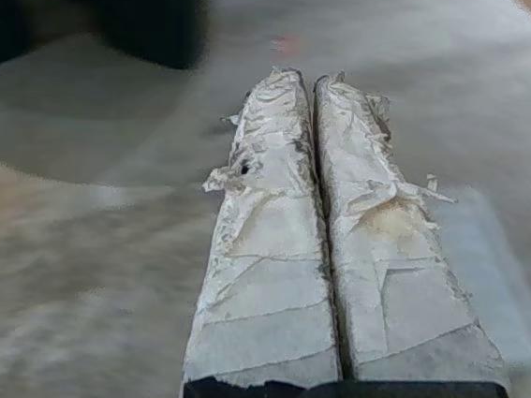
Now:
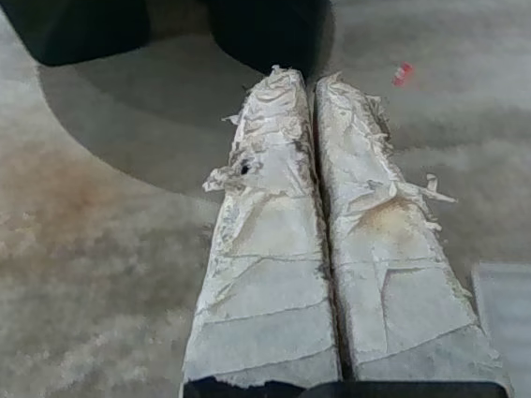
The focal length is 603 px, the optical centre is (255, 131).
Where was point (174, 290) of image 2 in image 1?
[88, 273]
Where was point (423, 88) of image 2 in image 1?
[303, 56]
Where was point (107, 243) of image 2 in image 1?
[14, 240]
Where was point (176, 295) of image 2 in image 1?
[91, 277]
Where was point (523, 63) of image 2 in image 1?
[389, 23]
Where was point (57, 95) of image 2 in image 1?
out of view
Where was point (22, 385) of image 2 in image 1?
out of view
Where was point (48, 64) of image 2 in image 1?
out of view
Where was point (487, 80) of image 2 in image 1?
[359, 42]
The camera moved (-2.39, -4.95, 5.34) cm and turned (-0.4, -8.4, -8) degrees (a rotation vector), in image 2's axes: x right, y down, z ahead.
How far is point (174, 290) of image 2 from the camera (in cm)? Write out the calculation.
Same point in image 1: (88, 273)
Lens distortion: small
Without the rotation = (88, 273) rotated by (0.4, 8.4, 8) degrees = (163, 246)
Parallax in y = 246 − 290 = -44 px
Pixels from centre = 246 − 131 = 115 px
Depth = (focal length × move down − pixels from centre × move ahead) / parallax = (603 × (-4.95) − 115 × 5.34) / (-44) = (-2984.85 − 614.1) / (-44) = -3598.95 / (-44) = 81.8 cm
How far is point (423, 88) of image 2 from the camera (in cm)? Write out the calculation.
Same point in image 1: (303, 56)
Lens distortion: small
Without the rotation = (303, 56) rotated by (0.4, 8.4, 8) degrees = (404, 64)
Parallax in y = 64 − 88 = -24 px
Pixels from centre = 64 − 131 = -67 px
Depth = (focal length × move down − pixels from centre × move ahead) / parallax = (603 × (-4.95) − (-67) × 5.34) / (-24) = (-2984.85 − (-357.78)) / (-24) = -2627.07 / (-24) = 109.5 cm
